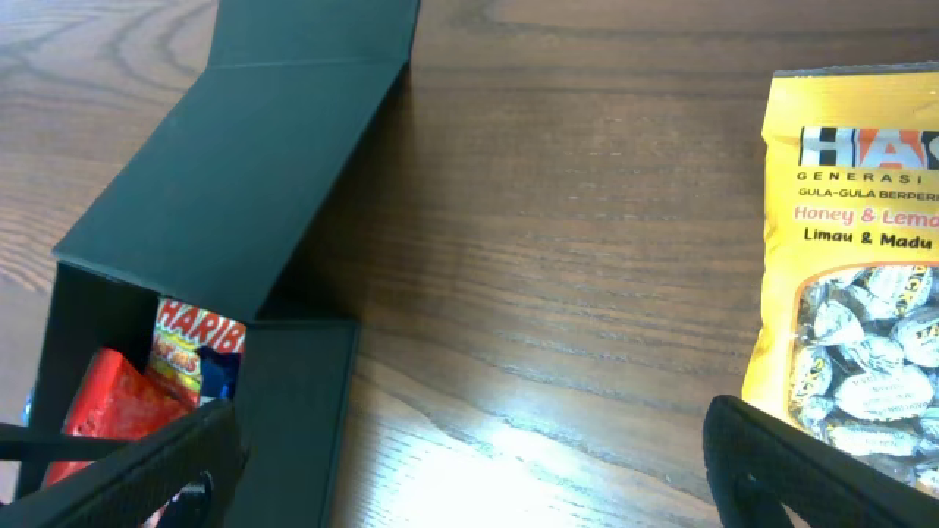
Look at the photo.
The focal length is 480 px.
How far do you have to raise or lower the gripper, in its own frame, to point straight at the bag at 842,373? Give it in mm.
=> 34 mm down
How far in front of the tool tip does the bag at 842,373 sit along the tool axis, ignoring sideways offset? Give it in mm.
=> approximately 64 mm
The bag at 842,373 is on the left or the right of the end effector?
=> right
